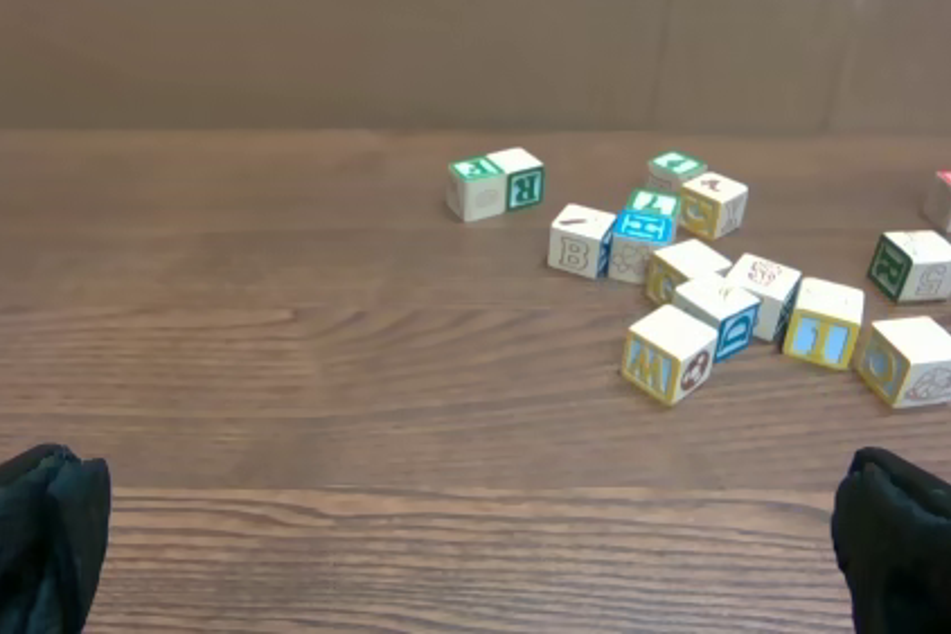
If a bug swapped left and right in a detector, which object would it wrongly call the left one, the green-faced cube at pixel x=916, y=269 or the small pale cube at pixel x=670, y=348? -> the green-faced cube
If you guide a person facing the camera toward the small pale cube at pixel x=670, y=348 by clock directions, with 12 straight ahead, is it closer to 3 o'clock or 9 o'clock? -> 9 o'clock
Which half of the photo should I crop off to remove the green-faced cube at pixel x=916, y=269, left or right? -> right
